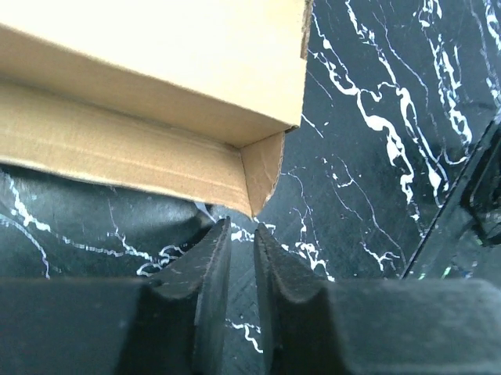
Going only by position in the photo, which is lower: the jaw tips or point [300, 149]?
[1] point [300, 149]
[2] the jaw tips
[2] the jaw tips
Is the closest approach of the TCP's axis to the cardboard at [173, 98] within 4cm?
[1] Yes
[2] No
[2] No
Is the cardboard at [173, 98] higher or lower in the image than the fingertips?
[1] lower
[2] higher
[2] higher
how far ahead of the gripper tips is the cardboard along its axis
1.4cm
